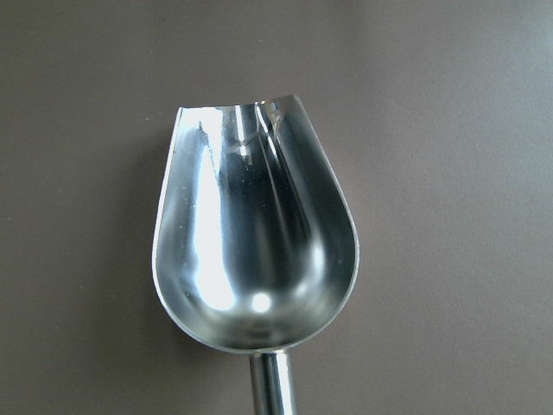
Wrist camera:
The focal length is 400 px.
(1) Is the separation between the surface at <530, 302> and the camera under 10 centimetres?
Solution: No.
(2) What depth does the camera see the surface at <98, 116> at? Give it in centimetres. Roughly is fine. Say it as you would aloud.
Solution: Twenty-five centimetres.
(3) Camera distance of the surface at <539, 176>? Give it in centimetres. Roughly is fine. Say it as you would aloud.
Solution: Twenty-four centimetres.
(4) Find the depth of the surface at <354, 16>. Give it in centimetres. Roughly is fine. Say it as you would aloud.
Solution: Twenty-six centimetres.
